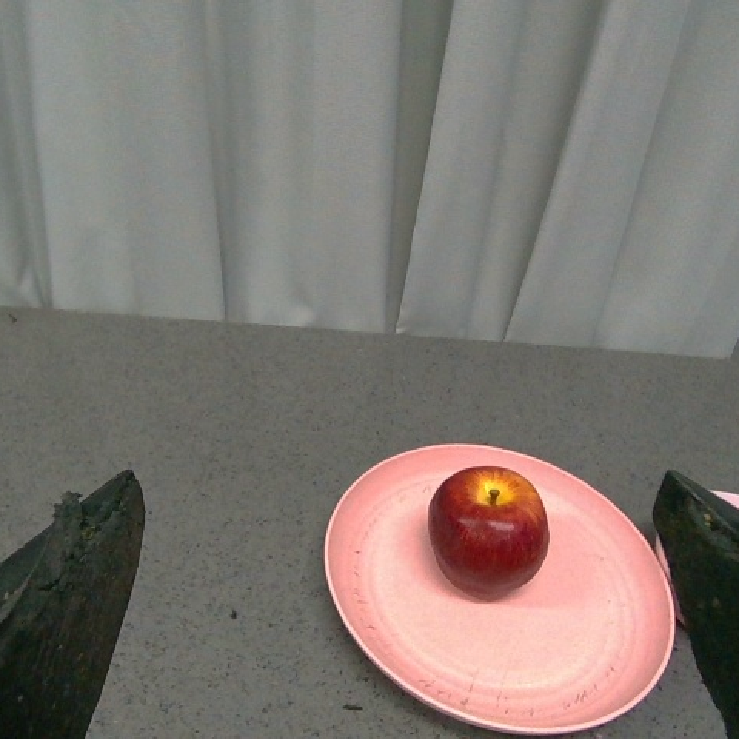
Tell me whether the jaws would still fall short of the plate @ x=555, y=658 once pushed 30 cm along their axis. No
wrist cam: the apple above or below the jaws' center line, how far 20.0 cm down
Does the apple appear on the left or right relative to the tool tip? Right
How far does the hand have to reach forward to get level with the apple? 20.1 cm
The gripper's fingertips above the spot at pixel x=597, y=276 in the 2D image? No
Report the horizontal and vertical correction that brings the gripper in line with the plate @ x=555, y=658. 12.5 cm to the right, 27.1 cm down
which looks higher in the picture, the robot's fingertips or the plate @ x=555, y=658 The robot's fingertips
